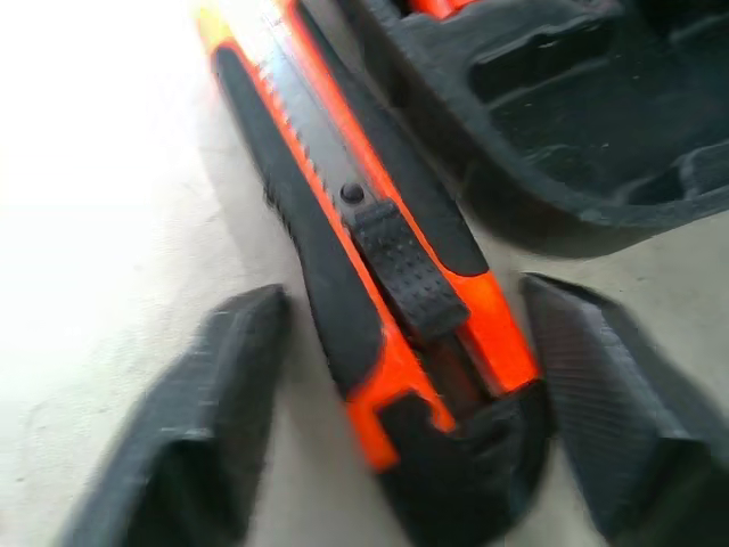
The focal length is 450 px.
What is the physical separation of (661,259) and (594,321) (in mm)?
51

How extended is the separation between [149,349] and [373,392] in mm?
52

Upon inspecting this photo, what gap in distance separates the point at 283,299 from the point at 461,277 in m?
0.039

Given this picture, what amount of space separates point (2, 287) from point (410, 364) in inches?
3.70

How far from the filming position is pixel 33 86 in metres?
0.120

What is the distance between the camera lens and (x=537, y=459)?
84mm

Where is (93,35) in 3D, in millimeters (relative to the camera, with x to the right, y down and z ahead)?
(-77, -68, 127)

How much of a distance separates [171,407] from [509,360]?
0.060 metres

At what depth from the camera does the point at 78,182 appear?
0.365 ft

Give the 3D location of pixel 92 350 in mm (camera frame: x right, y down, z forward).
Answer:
(-60, 17, 98)

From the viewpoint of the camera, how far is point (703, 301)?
106 millimetres

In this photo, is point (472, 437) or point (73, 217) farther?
point (73, 217)

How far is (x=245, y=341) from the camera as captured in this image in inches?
3.00

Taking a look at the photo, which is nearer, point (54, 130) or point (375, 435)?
point (375, 435)

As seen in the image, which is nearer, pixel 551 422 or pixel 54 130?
pixel 551 422

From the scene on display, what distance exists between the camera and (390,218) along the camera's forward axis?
91mm

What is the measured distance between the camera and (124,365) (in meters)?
0.097

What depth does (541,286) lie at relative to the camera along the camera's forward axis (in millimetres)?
94

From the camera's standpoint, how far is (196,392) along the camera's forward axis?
6.4 cm

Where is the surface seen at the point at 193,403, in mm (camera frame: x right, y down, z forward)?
(-24, 18, 62)

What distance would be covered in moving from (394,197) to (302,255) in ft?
0.075
